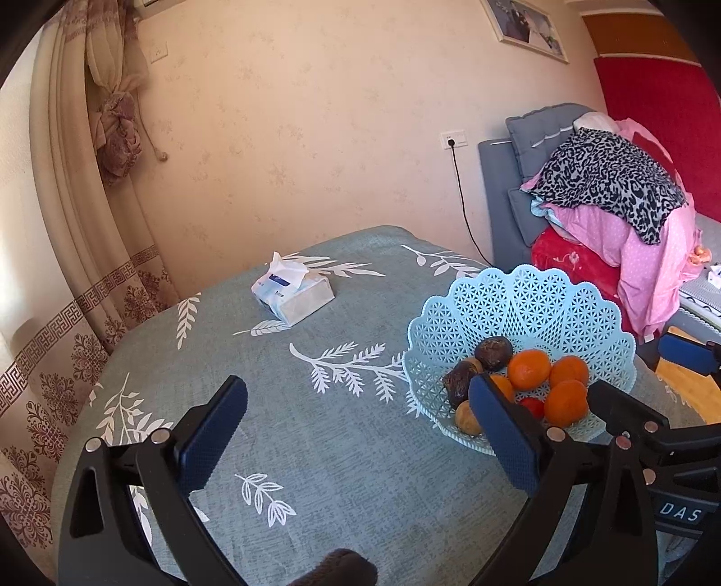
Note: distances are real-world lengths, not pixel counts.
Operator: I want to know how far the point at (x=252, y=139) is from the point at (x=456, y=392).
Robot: About 117.8 centimetres.
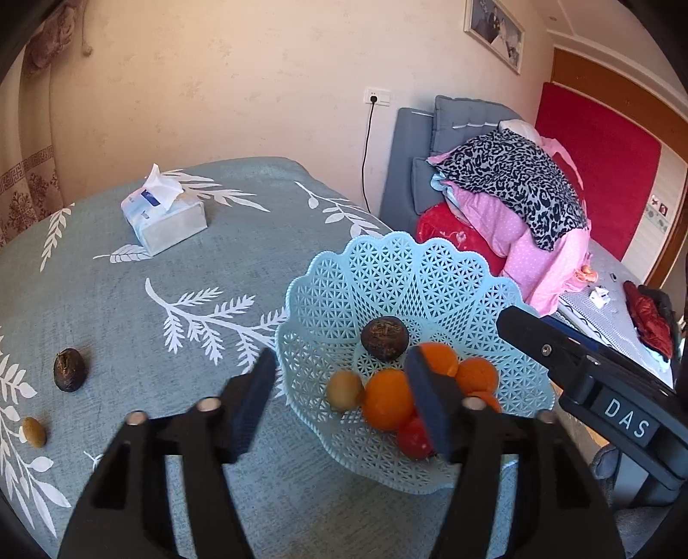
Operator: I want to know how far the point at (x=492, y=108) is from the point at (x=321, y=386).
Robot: About 205.6 centimetres.
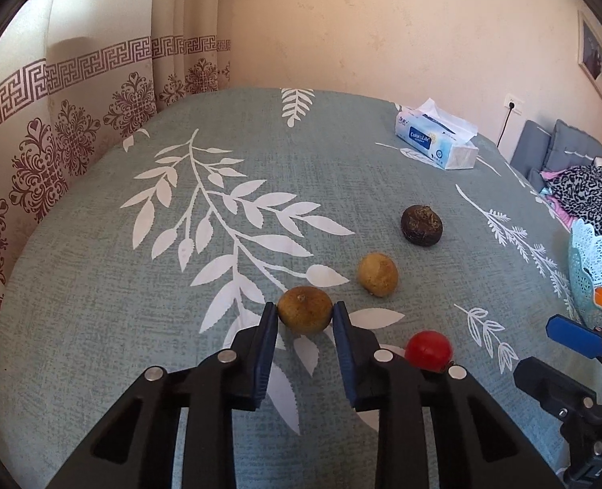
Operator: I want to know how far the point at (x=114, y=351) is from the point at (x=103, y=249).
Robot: About 8.7 centimetres.
